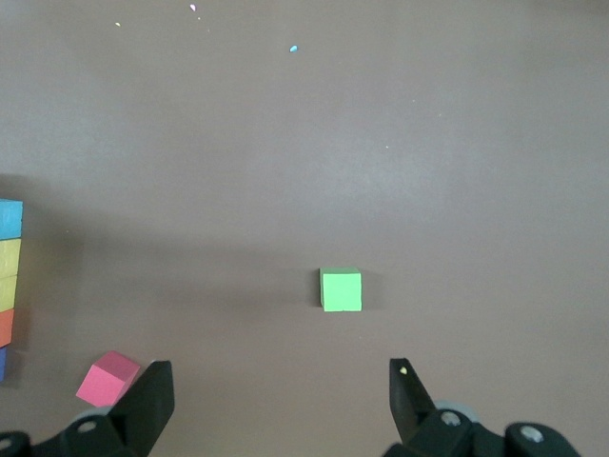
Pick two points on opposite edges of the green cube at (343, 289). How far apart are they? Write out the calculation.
Physical size ≈ 6.2 cm
Edge pixels: (321, 289), (361, 289)
Size in pixels = 361 − 321 = 40 px
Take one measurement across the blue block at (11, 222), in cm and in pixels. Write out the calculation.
Physical size ≈ 6.1 cm
Edge pixels: (11, 201), (11, 238)
Size in pixels = 238 − 201 = 37 px
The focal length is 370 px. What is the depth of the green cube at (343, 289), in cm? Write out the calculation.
Distance from the camera = focal length × physical size / size in pixels = 370 × 6.2 / 40 = 57.4 cm
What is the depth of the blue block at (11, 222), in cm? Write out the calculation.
Distance from the camera = focal length × physical size / size in pixels = 370 × 6.1 / 37 = 61.0 cm
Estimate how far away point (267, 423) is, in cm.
64.9
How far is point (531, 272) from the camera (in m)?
0.627
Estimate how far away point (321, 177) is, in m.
0.616
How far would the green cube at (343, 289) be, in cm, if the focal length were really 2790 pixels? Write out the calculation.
Distance from the camera = focal length × physical size / size in pixels = 2790 × 6.2 / 40 = 432.4 cm
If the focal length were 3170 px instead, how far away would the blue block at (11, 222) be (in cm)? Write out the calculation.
Distance from the camera = focal length × physical size / size in pixels = 3170 × 6.1 / 37 = 522.6 cm
